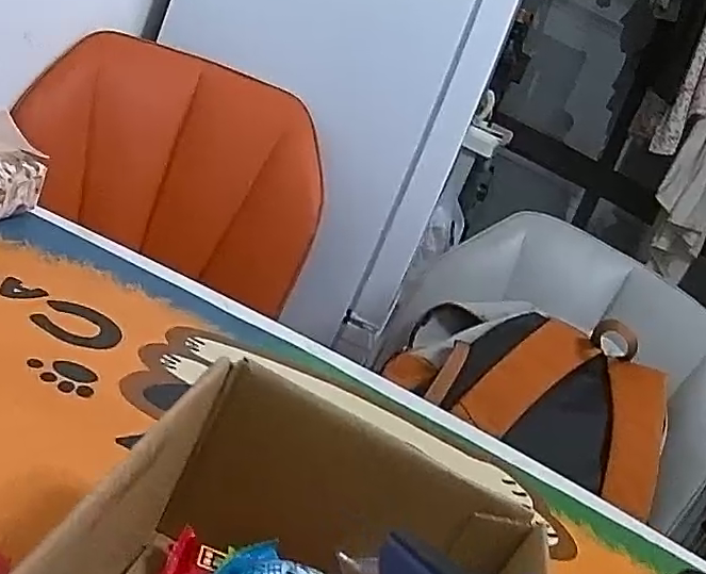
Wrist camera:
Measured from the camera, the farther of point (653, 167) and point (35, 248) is point (653, 167).
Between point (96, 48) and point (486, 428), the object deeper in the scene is point (96, 48).
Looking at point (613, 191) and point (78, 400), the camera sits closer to point (78, 400).
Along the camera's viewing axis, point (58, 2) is 1013 millimetres out.
